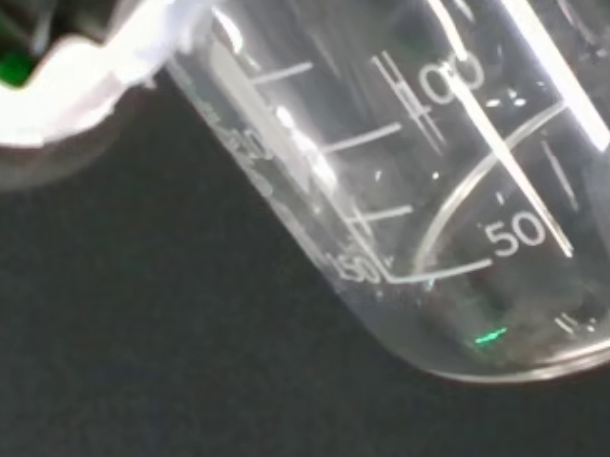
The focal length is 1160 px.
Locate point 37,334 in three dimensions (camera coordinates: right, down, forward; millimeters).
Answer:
(-58, 23, 256)

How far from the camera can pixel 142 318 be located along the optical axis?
0.871ft

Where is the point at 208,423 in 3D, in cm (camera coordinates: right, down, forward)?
(-2.3, 4.6, 27.5)

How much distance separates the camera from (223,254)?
27.2cm

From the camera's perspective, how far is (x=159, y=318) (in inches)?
10.53

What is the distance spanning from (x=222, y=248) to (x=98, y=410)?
46 millimetres

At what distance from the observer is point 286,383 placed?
11.14 inches

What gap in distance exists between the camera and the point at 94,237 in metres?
0.259

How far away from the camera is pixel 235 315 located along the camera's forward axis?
0.275m

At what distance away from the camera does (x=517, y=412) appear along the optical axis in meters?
0.314

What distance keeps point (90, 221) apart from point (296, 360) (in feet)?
0.203

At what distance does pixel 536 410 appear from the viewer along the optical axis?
31.7 centimetres

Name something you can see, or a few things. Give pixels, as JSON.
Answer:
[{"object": "held beaker", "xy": [544, 77]}]
